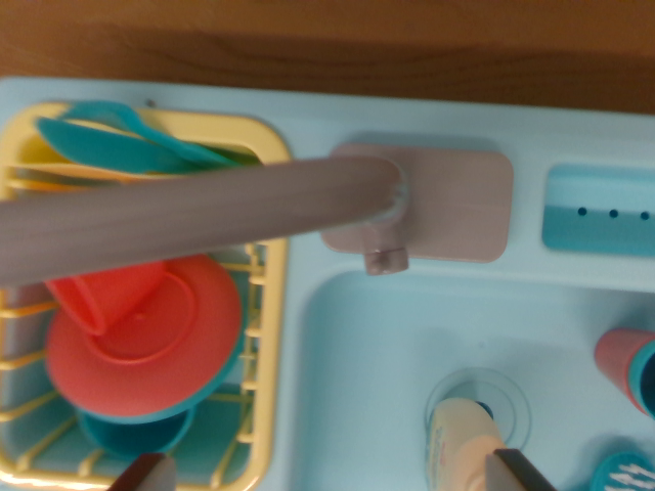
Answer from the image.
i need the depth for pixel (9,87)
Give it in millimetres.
313 mm.
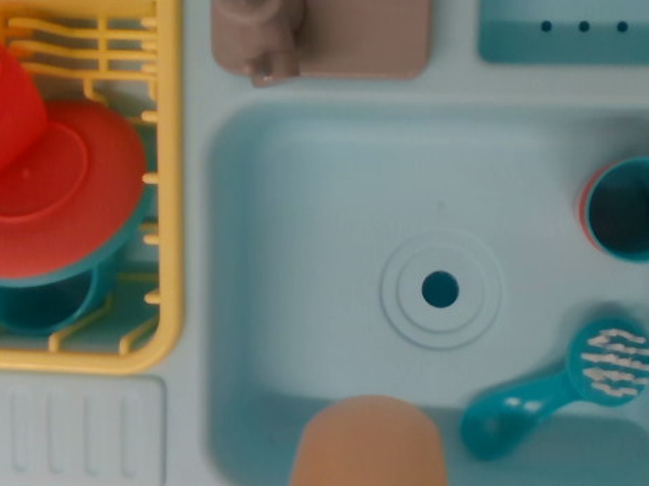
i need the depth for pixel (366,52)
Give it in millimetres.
326 mm.
